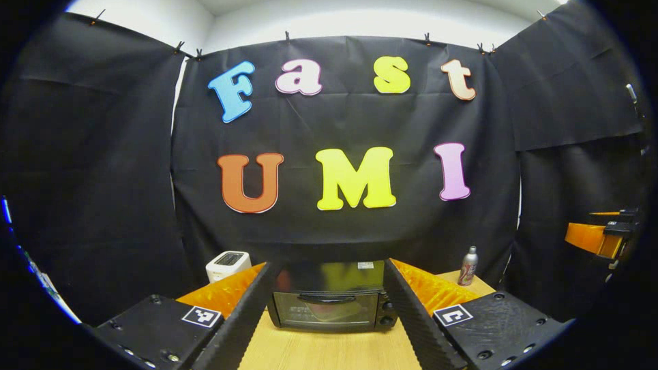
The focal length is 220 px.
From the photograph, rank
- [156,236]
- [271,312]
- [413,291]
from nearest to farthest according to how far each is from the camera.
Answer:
[413,291] → [271,312] → [156,236]

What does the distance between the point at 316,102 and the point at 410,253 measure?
85.4 centimetres

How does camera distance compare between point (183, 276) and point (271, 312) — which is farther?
point (183, 276)

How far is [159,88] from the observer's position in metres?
0.717

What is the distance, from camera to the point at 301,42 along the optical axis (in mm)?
905

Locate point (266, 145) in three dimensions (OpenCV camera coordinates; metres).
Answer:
(-0.272, -0.193, 0.909)

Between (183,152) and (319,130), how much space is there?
0.649 metres

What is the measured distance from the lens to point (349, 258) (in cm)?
84.7

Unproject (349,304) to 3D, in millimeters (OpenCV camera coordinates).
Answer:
(48, 333, 455)

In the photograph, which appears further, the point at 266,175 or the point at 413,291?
the point at 266,175

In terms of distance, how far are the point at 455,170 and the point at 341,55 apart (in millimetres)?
832

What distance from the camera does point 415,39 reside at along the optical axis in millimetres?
873

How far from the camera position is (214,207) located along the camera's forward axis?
86.4 cm

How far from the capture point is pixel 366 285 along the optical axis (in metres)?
0.477

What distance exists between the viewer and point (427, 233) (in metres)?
0.848

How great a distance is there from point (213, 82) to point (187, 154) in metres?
0.450

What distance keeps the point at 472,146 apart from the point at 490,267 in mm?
714

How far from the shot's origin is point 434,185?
2.807ft

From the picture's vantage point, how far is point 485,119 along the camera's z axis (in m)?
0.815

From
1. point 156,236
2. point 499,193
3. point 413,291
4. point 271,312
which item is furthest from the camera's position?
point 499,193

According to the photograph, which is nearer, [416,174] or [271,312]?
[271,312]

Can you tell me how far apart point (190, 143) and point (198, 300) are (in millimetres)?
1008

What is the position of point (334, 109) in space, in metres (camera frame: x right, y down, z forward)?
(0.023, -0.377, 0.905)
